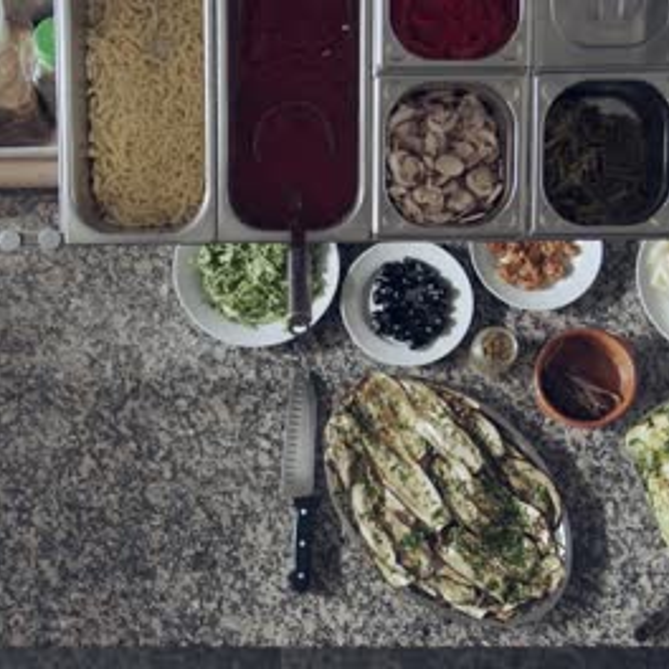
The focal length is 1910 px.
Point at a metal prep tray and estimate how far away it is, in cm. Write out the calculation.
Pixel: (558, 530)
Endpoints: (325, 459), (571, 563)
Span in the image = sqrt((571 - 325)**2 + (563 - 459)**2) = 267 px
Actual span ~ 33.3 cm
Distance from the camera = focal length * actual span / span in the image = 1910 * 33.3 / 267 = 238.2 cm
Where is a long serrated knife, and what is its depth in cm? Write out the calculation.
Pixel: (300, 475)
Endpoints: (300, 591), (302, 371)
Span in the image = sqrt((302 - 300)**2 + (591 - 371)**2) = 220 px
Actual span ~ 27.9 cm
Distance from the camera = focal length * actual span / span in the image = 1910 * 27.9 / 220 = 242.2 cm
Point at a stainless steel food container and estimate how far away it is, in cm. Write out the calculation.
Pixel: (515, 155)
Endpoints: (406, 236), (505, 77)
Span in the image = sqrt((505 - 406)**2 + (236 - 77)**2) = 187 px
Actual span ~ 20.5 cm
Distance from the camera = focal length * actual span / span in the image = 1910 * 20.5 / 187 = 209.4 cm
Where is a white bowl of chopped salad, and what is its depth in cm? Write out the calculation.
Pixel: (249, 290)
Endpoints: (176, 292), (335, 287)
Span in the image = sqrt((335 - 176)**2 + (292 - 287)**2) = 159 px
Actual span ~ 20.2 cm
Distance from the camera = focal length * actual span / span in the image = 1910 * 20.2 / 159 = 242.7 cm
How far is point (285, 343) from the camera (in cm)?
243.6
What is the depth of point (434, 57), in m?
2.07
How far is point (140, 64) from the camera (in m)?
2.13
